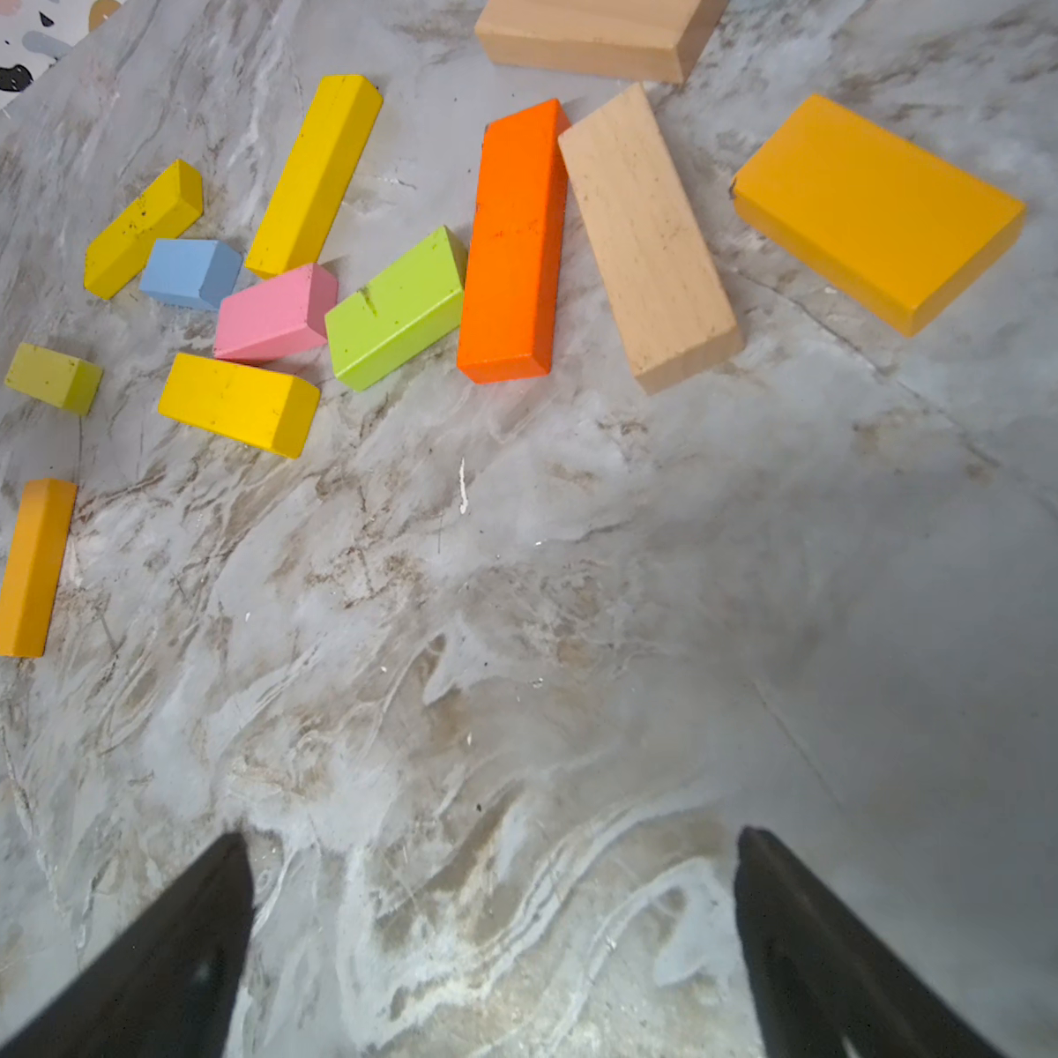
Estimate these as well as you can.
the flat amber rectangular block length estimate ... 61 millimetres
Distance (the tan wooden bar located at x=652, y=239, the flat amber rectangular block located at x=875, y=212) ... 54 millimetres
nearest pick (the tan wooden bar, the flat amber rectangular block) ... the flat amber rectangular block
